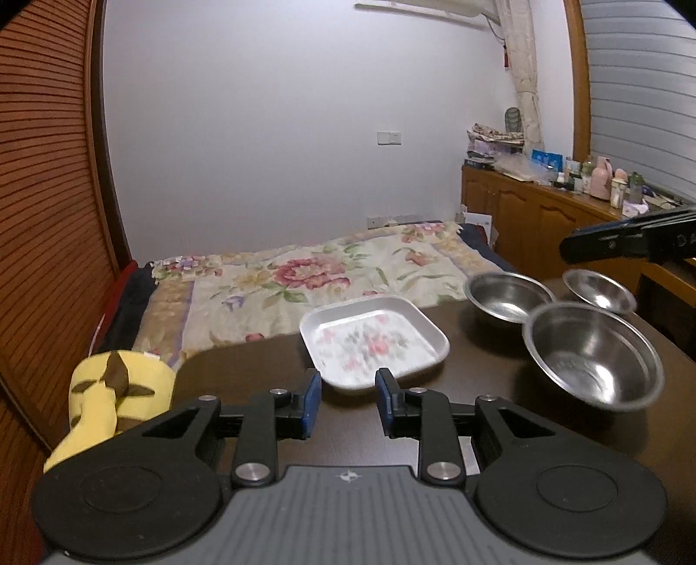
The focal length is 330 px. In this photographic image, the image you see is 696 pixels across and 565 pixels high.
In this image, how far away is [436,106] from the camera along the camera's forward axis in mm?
1927

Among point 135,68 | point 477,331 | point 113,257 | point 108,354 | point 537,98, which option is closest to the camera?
point 477,331

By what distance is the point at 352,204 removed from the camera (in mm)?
2149

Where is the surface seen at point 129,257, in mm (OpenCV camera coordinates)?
(-858, -177, 1029)

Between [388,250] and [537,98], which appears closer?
[388,250]

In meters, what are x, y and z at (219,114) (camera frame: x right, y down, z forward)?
(-0.811, -1.155, 1.612)

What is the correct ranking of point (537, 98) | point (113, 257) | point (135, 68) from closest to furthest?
point (113, 257)
point (135, 68)
point (537, 98)

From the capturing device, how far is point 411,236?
1444 mm

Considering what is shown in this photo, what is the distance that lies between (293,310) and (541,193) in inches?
58.29

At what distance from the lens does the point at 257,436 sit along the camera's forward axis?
0.074 meters

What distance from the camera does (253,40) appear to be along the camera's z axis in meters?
1.425

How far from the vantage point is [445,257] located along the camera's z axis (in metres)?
1.257

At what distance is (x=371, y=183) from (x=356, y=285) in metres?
1.273

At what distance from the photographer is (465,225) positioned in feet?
4.937

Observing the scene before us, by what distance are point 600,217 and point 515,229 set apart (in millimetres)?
662

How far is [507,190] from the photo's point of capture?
1787mm

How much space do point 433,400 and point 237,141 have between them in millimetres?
2069

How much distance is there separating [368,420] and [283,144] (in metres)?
1.945

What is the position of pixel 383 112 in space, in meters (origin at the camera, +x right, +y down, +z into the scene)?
(0.201, -1.264, 1.881)

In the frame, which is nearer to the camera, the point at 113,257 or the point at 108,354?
the point at 108,354

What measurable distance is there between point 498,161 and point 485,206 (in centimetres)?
34.1

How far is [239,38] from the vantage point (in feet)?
4.553
